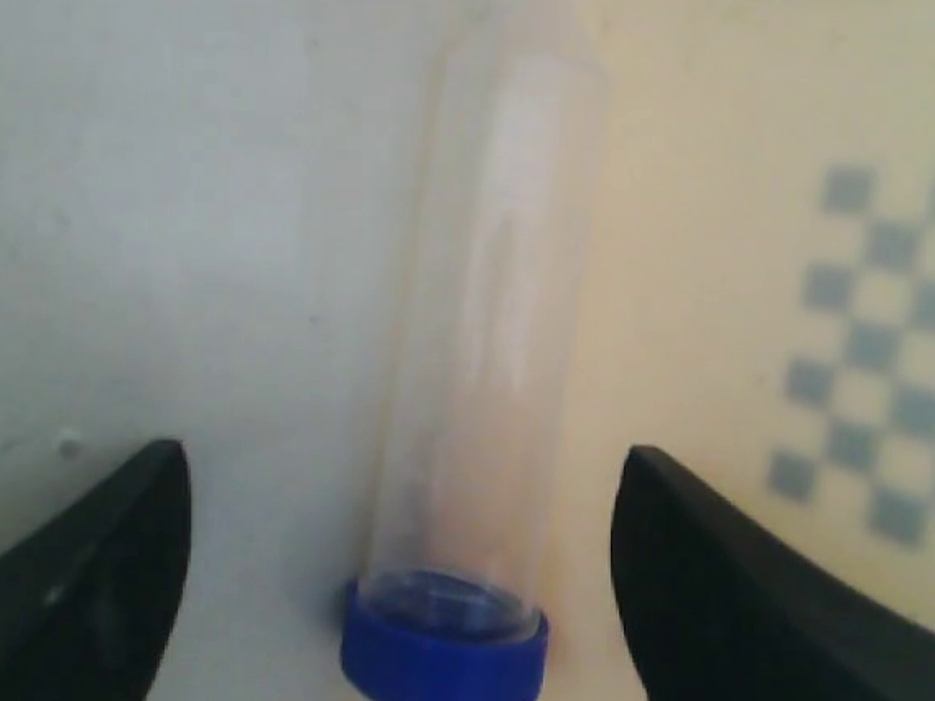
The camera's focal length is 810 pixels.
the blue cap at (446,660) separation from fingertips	2.2 cm
